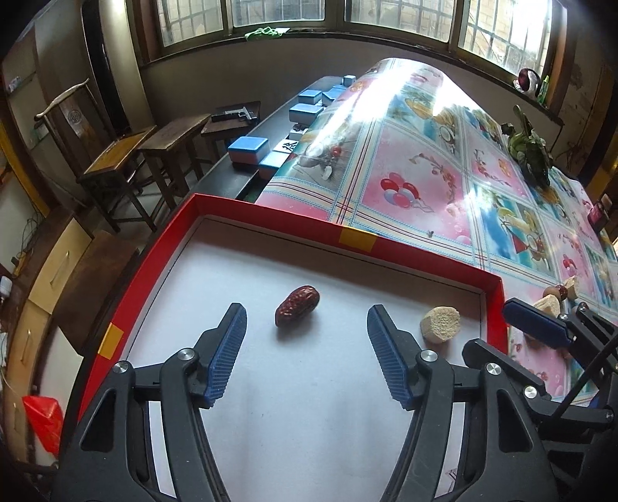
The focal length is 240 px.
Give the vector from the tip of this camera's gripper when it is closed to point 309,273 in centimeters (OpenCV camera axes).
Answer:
(0.3, -1.9, 4.0)

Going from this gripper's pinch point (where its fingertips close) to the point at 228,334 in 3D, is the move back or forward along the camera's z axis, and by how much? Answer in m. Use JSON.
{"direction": "back", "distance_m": 0.040}

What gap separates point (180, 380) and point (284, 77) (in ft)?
4.467

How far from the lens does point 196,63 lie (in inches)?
38.57

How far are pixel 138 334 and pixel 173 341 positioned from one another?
3.3 cm

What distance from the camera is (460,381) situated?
0.208ft

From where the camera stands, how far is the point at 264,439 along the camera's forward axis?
10.7 cm

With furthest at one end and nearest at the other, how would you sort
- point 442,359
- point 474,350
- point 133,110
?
1. point 133,110
2. point 474,350
3. point 442,359

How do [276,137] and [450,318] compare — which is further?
[276,137]

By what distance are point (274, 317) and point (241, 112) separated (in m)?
1.096

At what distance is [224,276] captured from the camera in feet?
0.548

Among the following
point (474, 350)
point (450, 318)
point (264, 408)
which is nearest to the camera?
point (474, 350)

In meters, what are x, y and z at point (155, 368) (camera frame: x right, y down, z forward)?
(-0.058, 0.044, 0.070)

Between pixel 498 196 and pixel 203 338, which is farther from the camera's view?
pixel 498 196

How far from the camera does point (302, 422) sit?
114 mm

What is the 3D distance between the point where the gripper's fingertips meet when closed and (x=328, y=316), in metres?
0.028

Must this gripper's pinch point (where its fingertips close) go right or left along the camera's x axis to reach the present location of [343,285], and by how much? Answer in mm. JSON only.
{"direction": "right", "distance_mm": 26}

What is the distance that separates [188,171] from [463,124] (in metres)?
1.441

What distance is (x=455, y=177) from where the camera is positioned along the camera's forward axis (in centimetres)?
25.2

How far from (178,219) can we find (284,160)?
0.419ft

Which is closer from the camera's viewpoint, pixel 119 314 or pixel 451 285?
pixel 119 314

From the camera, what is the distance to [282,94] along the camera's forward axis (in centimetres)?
109.6

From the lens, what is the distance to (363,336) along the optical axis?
0.146 m

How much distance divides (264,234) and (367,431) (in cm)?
16.1

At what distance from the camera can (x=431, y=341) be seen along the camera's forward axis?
0.457 feet

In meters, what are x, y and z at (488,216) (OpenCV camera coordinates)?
(0.218, -0.043, 0.222)

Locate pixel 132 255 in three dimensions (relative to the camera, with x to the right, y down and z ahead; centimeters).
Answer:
(-48.8, 0.8, 54.0)
